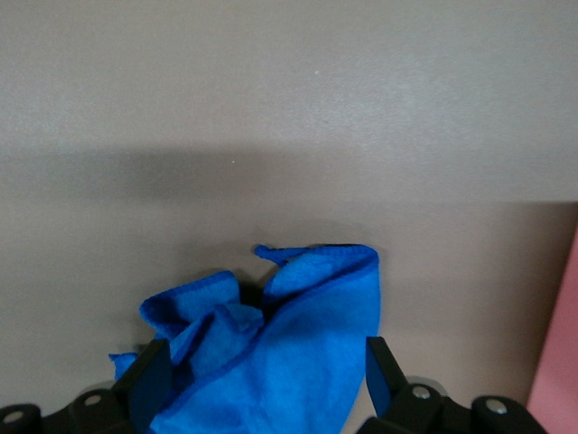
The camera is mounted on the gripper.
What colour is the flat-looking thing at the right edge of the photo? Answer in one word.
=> Pink
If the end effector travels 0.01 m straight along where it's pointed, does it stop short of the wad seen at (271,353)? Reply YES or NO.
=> YES.
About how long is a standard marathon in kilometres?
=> A standard marathon is about 42.2 kilometres long.
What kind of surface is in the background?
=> A plain, smooth greyish-beige surface
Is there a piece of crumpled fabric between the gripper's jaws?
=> Yes, a crumpled cloth is between the jaws.
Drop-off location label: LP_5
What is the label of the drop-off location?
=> The drop-off location label is LP_5.
